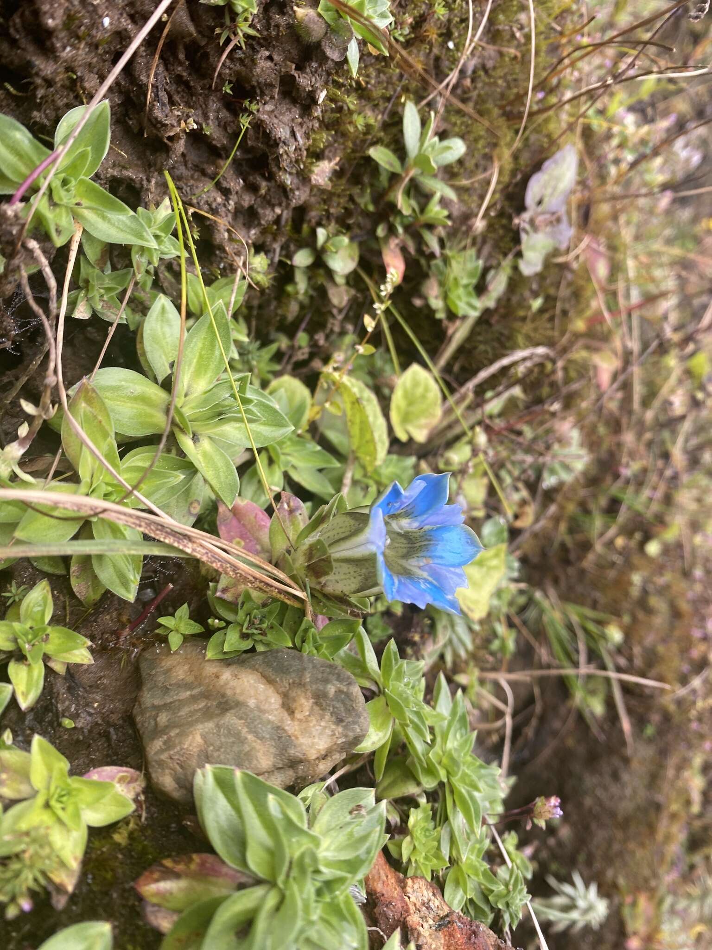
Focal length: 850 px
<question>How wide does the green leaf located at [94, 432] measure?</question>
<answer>about 0.3 inches</answer>
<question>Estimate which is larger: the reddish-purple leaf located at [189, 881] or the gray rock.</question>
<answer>the gray rock</answer>
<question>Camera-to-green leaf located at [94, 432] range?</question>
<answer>about 5.7 inches</answer>
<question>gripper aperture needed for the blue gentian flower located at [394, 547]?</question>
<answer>about 0.8 inches</answer>
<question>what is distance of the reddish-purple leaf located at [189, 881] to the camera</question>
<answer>about 5.1 inches</answer>
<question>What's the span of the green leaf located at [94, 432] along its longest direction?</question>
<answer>about 0.7 inches</answer>
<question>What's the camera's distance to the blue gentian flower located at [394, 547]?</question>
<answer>about 6.0 inches</answer>
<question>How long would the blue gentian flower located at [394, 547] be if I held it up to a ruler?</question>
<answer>about 1.3 inches</answer>
